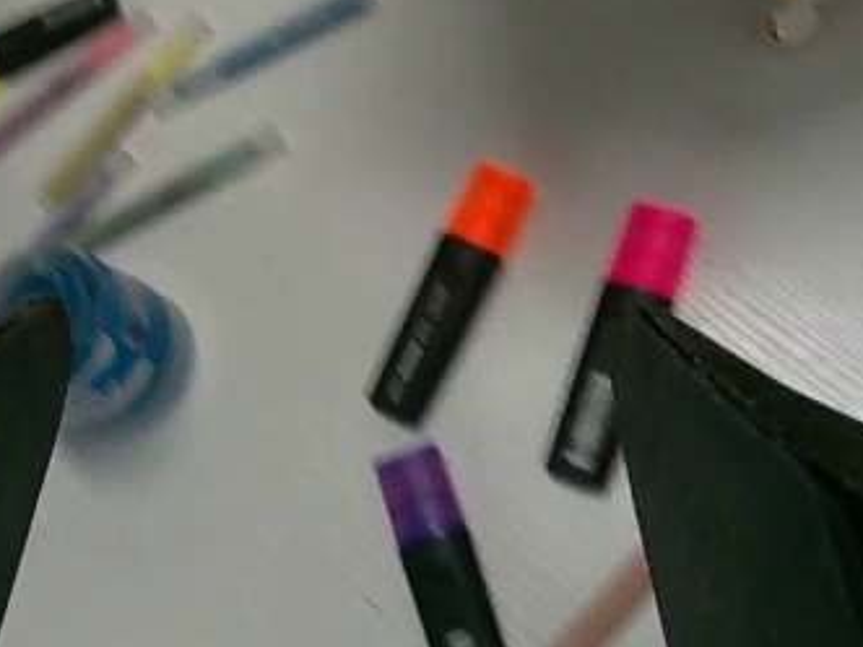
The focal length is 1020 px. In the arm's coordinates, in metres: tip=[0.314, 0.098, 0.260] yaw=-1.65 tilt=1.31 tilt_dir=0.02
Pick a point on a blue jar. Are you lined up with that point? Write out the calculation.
Blue jar: at (131, 333)
Spot straight below the gripper: (586, 511)
Gap right in the image ≈ -0.165 m
Gap up in the image ≈ 0.066 m
Image right, in the arm's axes = (cos(yaw), sin(yaw)) = (cos(-1.65), sin(-1.65)) = (-0.079, -0.997)
Image up, in the arm's axes = (-sin(yaw), cos(yaw)) = (0.997, -0.079)
Move = gap right · image right + gap up · image up = -0.165 · (-0.079, -0.997) + 0.066 · (0.997, -0.079) = (0.079, 0.159) m
New position = tip + move = (0.314, 0.098) + (0.079, 0.159) = (0.393, 0.257) m
Distance to move = √(0.079² + 0.159²) = 0.178 m
Lined up (within 0.02 m)? 0.178 ≥ 0.02, so no
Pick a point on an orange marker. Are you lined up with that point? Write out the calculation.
Orange marker: at (482, 229)
Spot straight below the gripper: (586, 511)
Gap right in the image ≈ -0.030 m
Gap up in the image ≈ 0.105 m
Image right, in the arm's axes = (cos(yaw), sin(yaw)) = (cos(-1.65), sin(-1.65)) = (-0.079, -0.997)
Image up, in the arm's axes = (-sin(yaw), cos(yaw)) = (0.997, -0.079)
Move = gap right · image right + gap up · image up = -0.030 · (-0.079, -0.997) + 0.105 · (0.997, -0.079) = (0.107, 0.022) m
New position = tip + move = (0.314, 0.098) + (0.107, 0.022) = (0.421, 0.120) m
Distance to move = √(0.107² + 0.022²) = 0.109 m
Lined up (within 0.02 m)? 0.109 ≥ 0.02, so no
